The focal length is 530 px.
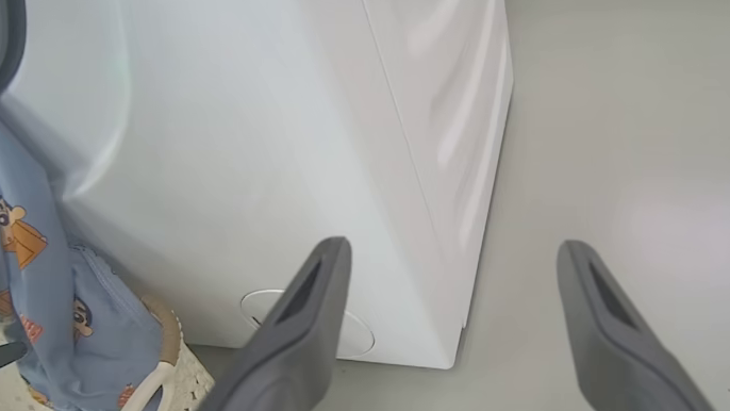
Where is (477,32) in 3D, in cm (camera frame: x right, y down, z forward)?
(10.1, -15.6, 45.7)

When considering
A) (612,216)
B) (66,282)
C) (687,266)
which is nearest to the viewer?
(66,282)

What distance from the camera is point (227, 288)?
40.0cm

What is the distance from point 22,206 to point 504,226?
1.274 ft

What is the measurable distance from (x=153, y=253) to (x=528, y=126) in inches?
16.86

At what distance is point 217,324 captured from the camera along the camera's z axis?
0.455 m

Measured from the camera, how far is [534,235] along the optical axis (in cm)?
50.1

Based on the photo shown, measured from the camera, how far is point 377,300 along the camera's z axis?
13.87 inches

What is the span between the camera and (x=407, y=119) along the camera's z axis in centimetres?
30.2

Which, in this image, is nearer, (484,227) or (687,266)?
(687,266)

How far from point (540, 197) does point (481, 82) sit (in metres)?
0.141

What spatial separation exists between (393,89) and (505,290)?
0.259 m

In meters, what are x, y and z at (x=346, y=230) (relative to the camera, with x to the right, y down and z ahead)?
(-0.010, 0.014, 0.302)

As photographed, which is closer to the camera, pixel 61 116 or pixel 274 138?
pixel 274 138

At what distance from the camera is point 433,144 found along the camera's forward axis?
347 millimetres

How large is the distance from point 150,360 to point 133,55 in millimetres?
245

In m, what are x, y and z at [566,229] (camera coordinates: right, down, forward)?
(0.195, 0.024, 0.493)

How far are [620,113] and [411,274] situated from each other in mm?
402

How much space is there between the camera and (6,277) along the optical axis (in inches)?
14.61

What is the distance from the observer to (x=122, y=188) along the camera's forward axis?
0.337 m

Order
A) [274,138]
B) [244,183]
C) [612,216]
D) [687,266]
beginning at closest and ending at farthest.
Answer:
[274,138] < [244,183] < [687,266] < [612,216]

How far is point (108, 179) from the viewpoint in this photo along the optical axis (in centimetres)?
33.3

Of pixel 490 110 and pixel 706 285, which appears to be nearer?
pixel 706 285
